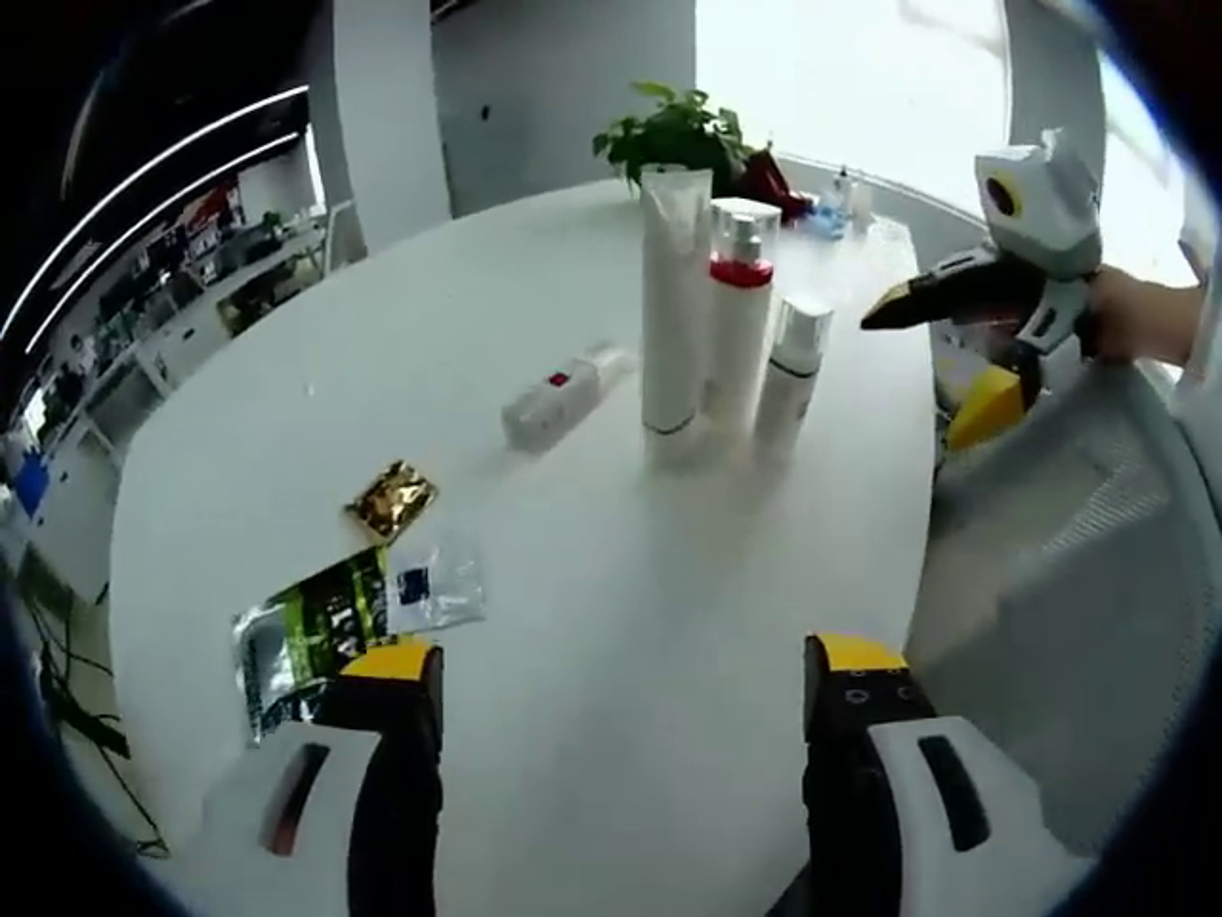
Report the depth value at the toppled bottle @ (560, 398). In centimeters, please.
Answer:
29.7 cm
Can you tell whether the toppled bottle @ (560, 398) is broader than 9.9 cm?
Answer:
no
